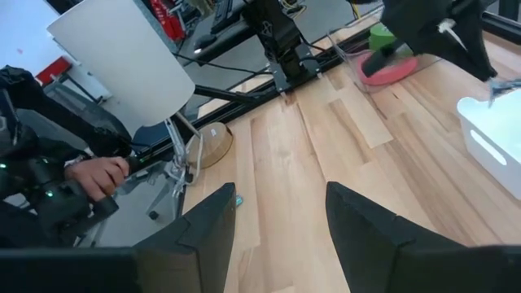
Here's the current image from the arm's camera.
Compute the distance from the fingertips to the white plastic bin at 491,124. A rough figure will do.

approx. 331 mm

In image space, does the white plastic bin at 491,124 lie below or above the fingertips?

above

